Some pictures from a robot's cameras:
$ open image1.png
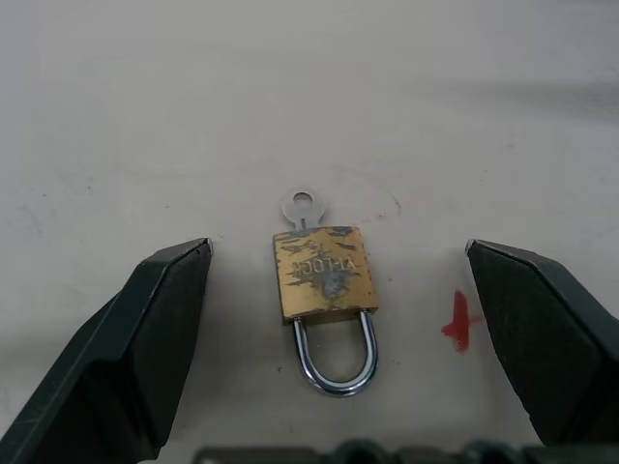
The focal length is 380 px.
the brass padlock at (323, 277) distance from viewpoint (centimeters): 9.4
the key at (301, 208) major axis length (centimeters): 5.7
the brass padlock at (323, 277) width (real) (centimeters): 2.3
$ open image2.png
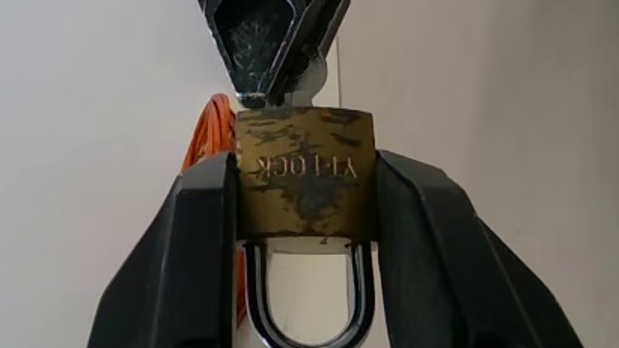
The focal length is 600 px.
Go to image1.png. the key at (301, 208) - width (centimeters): 2.3
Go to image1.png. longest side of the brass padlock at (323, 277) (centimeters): 5.7
